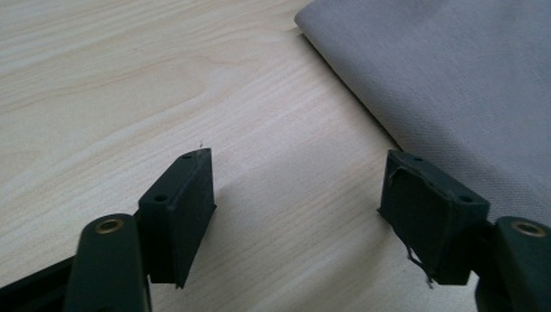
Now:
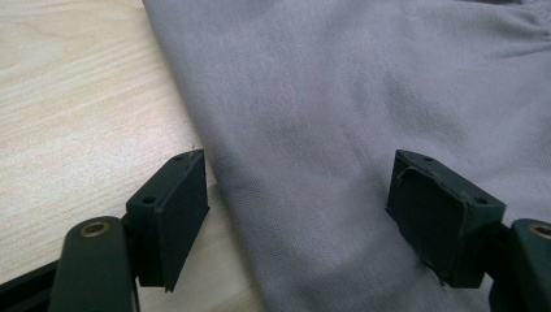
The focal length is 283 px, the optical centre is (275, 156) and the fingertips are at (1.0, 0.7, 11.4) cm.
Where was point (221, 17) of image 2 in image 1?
[391, 26]
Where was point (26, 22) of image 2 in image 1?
[198, 55]
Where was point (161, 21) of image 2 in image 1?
[332, 37]
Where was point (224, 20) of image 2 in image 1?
[394, 28]
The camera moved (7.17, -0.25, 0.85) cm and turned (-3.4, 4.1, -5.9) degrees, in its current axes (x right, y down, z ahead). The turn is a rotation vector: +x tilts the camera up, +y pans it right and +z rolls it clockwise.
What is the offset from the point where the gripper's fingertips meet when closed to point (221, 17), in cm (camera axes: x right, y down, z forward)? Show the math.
Match in image 1: (391, 26)
Lens distortion: small
With the camera's turn undone = (391, 26) rotated by (3.4, -4.1, 5.9) degrees = (384, 21)
Parallax in x = 384 − 221 = 163 px
Pixels from centre = 384 − 275 = 109 px
Depth = (focal length × move right − pixels from centre × move ahead) / parallax = (283 × 7.17 − 109 × 0.85) / 163 = (2029.11 − 92.65) / 163 = 1936.46 / 163 = 11.9 cm
Right of the camera = (x − centre x) × depth / focal length = (221 − 275) × 11.9 / 283 = -2.3 cm
Down from the camera = (y − centre y) × depth / focal length = (17 − 156) × 11.9 / 283 = -5.8 cm
From the fingertips = (right, down, depth) − fingertips = (-2.3, -5.8, 11.9) − (1.0, 0.7, 11.4) = (-3.3, -6.5, 0.5) cm
Between the fingers? no
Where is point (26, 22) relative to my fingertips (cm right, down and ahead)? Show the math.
Match in image 1: (198, 55)
Lens distortion: small
With the camera's turn undone = (198, 55) rotated by (3.4, -4.1, 5.9) degrees = (186, 24)
Parallax in x = 186 − 26 = 160 px
Pixels from centre = 186 − 275 = -89 px
Depth = (focal length × move right − pixels from centre × move ahead) / parallax = (283 × 7.17 − (-89) × 0.85) / 160 = (2029.11 − (-75.65)) / 160 = 2104.76 / 160 = 13.2 cm
Right of the camera = (x − centre x) × depth / focal length = (26 − 275) × 13.2 / 283 = -11.6 cm
Down from the camera = (y − centre y) × depth / focal length = (22 − 156) × 13.2 / 283 = -6.3 cm
From the fingertips = (right, down, depth) − fingertips = (-11.6, -6.3, 13.2) − (1.0, 0.7, 11.4) = (-12.6, -7.0, 1.8) cm
Between the fingers? no
